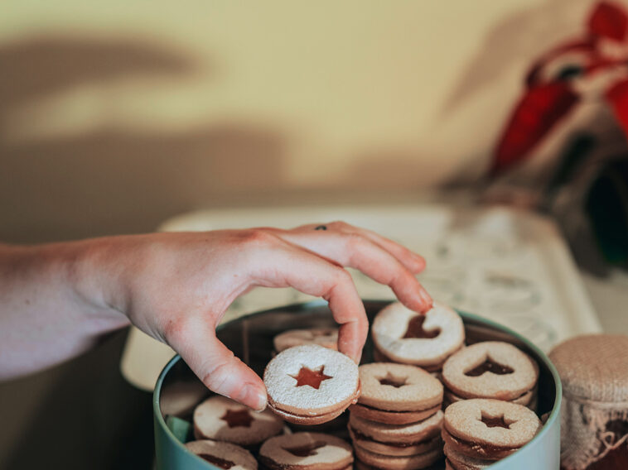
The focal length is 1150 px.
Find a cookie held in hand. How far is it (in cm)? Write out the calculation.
Pixel: (311, 384)
Endpoints: (266, 386), (359, 381)
Span in pixels = √((359 − 266)² + (386 − 381)²) = 93 px
Actual span ≈ 4.8 cm
Distance = focal length × actual span ÷ span in pixels = 1150 × 4.8 ÷ 93 = 59.4 cm
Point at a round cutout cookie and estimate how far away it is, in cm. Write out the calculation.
Pixel: (398, 429)
Endpoints: (351, 429), (441, 429)
Span in pixels = 441 − 351 = 90 px
Actual span ≈ 4.7 cm
Distance = focal length × actual span ÷ span in pixels = 1150 × 4.7 ÷ 90 = 60.1 cm
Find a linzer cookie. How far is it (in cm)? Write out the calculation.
Pixel: (397, 435)
Endpoints: (350, 435), (440, 437)
Span in pixels = √((440 − 350)² + (437 − 435)²) = 90 px
Actual span ≈ 4.7 cm
Distance = focal length × actual span ÷ span in pixels = 1150 × 4.7 ÷ 90 = 60.1 cm
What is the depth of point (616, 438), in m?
0.65
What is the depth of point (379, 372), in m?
0.62
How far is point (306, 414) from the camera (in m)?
0.57
